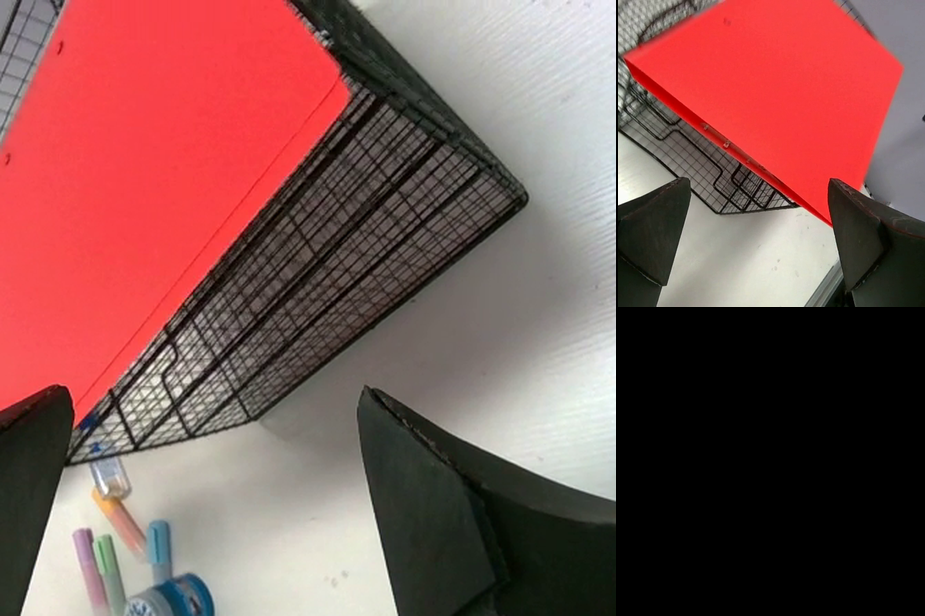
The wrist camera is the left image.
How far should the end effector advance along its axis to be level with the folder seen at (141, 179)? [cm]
11.8 cm in the pointing direction.
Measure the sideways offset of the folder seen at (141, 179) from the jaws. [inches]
Close to 1.4 in to the left.
